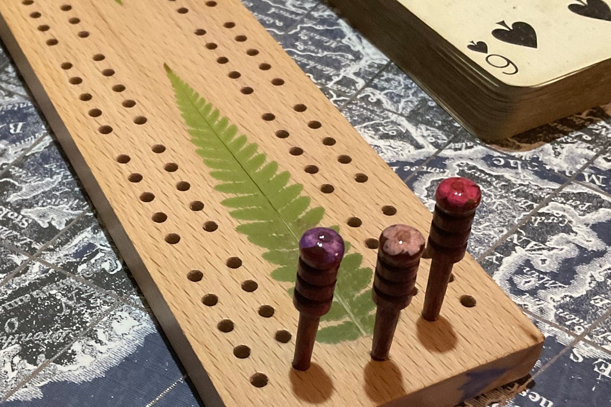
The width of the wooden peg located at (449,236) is 0.9 cm.
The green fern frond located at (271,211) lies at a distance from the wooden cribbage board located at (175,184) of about 3.0 cm.
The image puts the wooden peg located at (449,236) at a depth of 32.2 cm.
